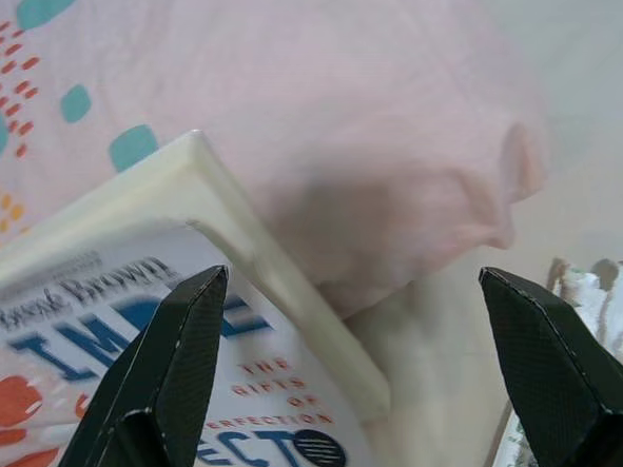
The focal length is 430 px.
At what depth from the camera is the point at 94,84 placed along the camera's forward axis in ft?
0.642

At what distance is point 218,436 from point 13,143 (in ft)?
0.554

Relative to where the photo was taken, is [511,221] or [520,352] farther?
[511,221]

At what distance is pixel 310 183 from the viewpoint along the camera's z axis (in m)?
0.182

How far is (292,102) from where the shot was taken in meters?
0.176

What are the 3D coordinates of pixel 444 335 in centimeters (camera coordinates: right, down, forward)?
(8.2, 6.3, 26.2)

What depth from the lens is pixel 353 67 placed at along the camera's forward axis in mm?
177

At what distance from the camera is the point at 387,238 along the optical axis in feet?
0.671

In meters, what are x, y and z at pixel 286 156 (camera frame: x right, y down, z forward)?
(-0.010, -0.032, 0.178)

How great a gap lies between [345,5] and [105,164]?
0.409 ft

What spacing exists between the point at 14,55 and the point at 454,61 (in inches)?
8.50

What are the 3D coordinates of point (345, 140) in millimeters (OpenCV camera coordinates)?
(14, -39, 177)

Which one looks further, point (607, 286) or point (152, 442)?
point (607, 286)

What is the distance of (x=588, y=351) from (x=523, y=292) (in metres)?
0.019

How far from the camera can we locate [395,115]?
176 mm

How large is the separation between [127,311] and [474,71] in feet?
0.569

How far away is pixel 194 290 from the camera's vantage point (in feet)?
0.307

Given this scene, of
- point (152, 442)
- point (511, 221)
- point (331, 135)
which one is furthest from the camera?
point (511, 221)

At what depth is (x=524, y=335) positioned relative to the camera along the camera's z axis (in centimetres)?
8.8

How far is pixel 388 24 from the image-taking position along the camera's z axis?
18.1 cm

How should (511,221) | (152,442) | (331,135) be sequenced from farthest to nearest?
1. (511,221)
2. (331,135)
3. (152,442)

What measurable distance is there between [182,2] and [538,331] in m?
0.196
